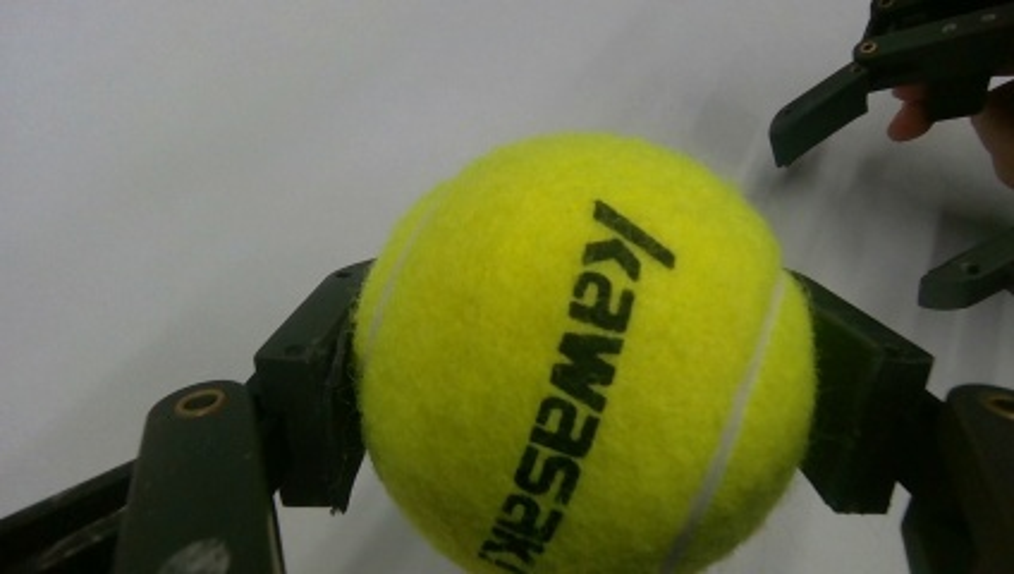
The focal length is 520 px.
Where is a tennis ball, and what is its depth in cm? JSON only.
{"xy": [582, 340], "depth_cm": 4.3}
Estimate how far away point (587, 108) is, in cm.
23.2
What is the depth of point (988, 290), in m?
0.15
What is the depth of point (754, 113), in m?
0.25
